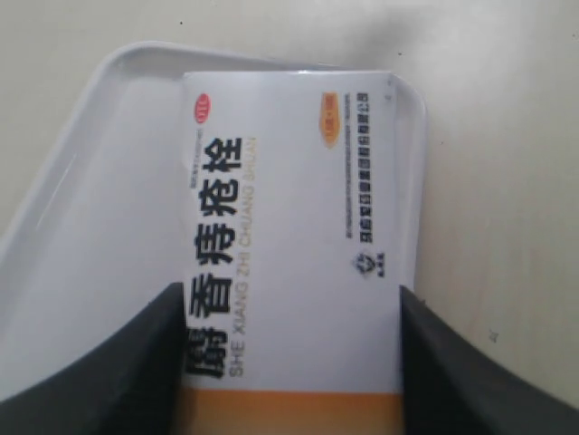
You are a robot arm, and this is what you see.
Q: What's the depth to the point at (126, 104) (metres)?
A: 0.27 metres.
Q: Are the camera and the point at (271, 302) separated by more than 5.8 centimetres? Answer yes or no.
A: Yes.
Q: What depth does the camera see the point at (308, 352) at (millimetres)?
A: 100 millimetres.
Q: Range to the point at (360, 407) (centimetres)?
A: 10 centimetres.
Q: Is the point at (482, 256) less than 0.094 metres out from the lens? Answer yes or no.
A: No.
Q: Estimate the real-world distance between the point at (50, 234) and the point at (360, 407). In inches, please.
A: 8 inches.
